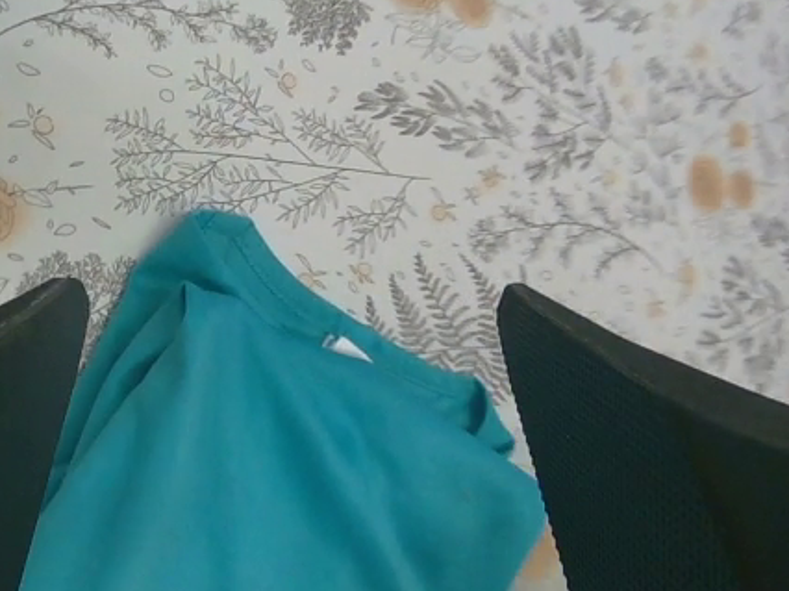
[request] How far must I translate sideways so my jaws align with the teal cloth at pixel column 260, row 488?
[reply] left 0.5 inches
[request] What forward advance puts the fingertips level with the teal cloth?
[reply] 0.7 inches
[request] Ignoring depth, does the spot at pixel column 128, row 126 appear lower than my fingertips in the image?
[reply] no
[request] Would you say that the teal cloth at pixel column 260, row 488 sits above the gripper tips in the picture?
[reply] no
